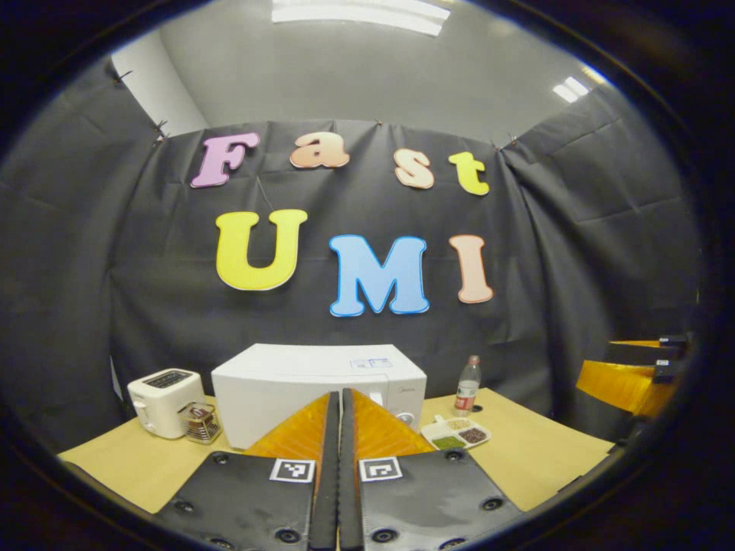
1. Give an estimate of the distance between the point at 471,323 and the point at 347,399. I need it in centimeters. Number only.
90.8
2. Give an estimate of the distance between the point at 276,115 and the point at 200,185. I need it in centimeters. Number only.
198.9
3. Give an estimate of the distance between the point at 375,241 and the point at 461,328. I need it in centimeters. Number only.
51.2
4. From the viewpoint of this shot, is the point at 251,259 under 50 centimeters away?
no
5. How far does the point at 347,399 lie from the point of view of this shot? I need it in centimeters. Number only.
12.5
